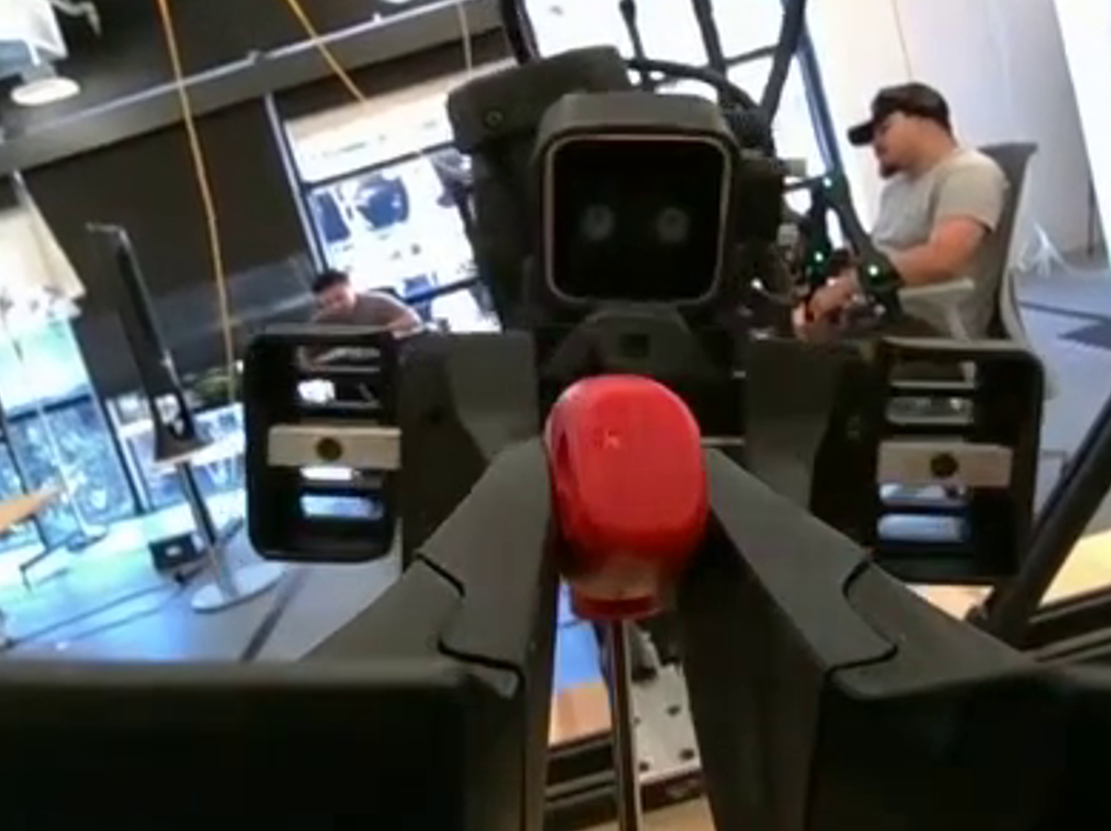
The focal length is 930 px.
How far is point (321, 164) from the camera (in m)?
4.579
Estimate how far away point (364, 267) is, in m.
4.594
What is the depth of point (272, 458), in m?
0.218
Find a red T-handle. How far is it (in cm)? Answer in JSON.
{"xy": [626, 466], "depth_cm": 9.0}
